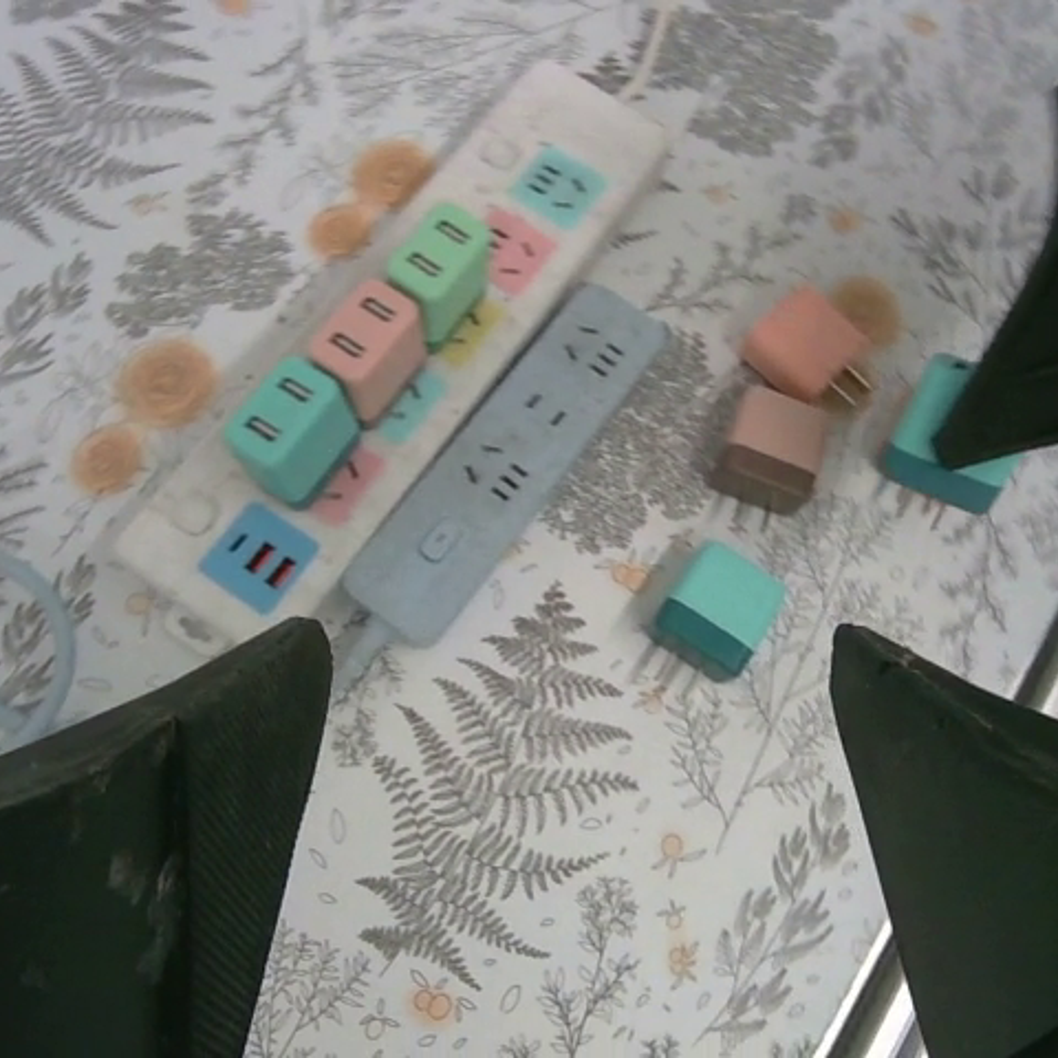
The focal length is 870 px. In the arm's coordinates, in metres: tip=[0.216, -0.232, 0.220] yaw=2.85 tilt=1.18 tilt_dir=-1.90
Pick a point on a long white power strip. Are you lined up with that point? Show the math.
Long white power strip: at (611, 122)
Spot straight below the gripper: (531, 735)
Gap right in the picture ≈ 0.031 m
Gap up in the picture ≈ 0.278 m
Picture right, in the arm's axes = (cos(yaw), sin(yaw)) = (cos(2.85), sin(2.85)) = (-0.958, 0.287)
Picture up, in the arm's axes = (-sin(yaw), cos(yaw)) = (-0.287, -0.958)
Move = gap right × picture right + gap up × picture up = 0.031 × (-0.958, 0.287) + 0.278 × (-0.287, -0.958) = (-0.109, -0.257) m
New position = tip + move = (0.216, -0.232) + (-0.109, -0.257) = (0.107, -0.489) m
Length of the move = √((-0.109)² + (-0.257)²) = 0.279 m
Lined up (within 0.02 m)? 0.279 ≥ 0.02, so no
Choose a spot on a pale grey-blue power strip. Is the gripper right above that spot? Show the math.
Pale grey-blue power strip: at (514, 463)
Spot straight below the gripper: (531, 735)
Gap right in the picture ≈ -0.010 m
Gap up in the picture ≈ 0.107 m
Picture right, in the arm's axes = (cos(yaw), sin(yaw)) = (cos(2.85), sin(2.85)) = (-0.958, 0.287)
Picture up, in the arm's axes = (-sin(yaw), cos(yaw)) = (-0.287, -0.958)
Move = gap right × picture right + gap up × picture up = -0.010 × (-0.958, 0.287) + 0.107 × (-0.287, -0.958) = (-0.021, -0.105) m
New position = tip + move = (0.216, -0.232) + (-0.021, -0.105) = (0.195, -0.337) m
Length of the move = √((-0.021)² + (-0.105)²) = 0.107 m
Lined up (within 0.02 m)? 0.107 ≥ 0.02, so no
